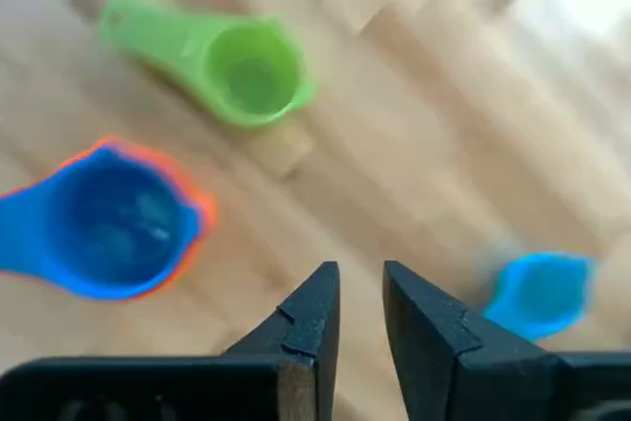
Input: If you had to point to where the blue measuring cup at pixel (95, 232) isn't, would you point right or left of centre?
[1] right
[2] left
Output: [1] right
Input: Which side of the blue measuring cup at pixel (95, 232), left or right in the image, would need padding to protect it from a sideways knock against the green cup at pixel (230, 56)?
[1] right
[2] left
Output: [1] right
